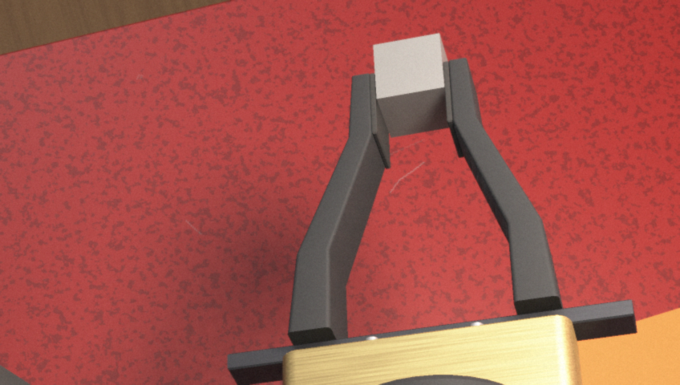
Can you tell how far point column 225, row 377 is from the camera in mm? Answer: 767 millimetres
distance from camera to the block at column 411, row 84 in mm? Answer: 646 millimetres
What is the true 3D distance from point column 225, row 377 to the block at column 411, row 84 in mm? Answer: 181 millimetres
